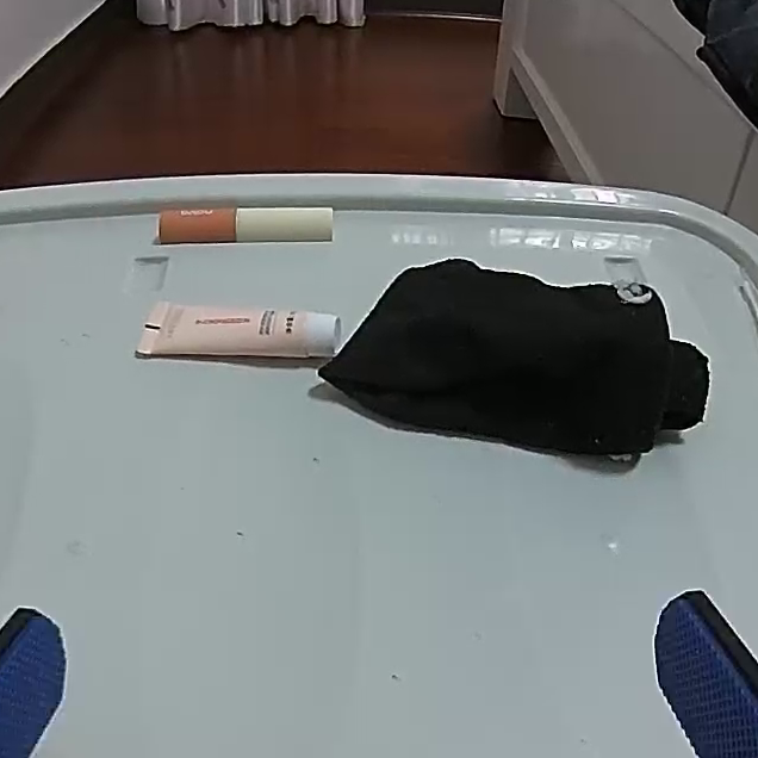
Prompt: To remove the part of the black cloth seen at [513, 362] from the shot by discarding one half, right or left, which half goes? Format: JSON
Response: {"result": "right"}

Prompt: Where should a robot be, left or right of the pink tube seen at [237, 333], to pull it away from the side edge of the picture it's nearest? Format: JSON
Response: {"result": "right"}

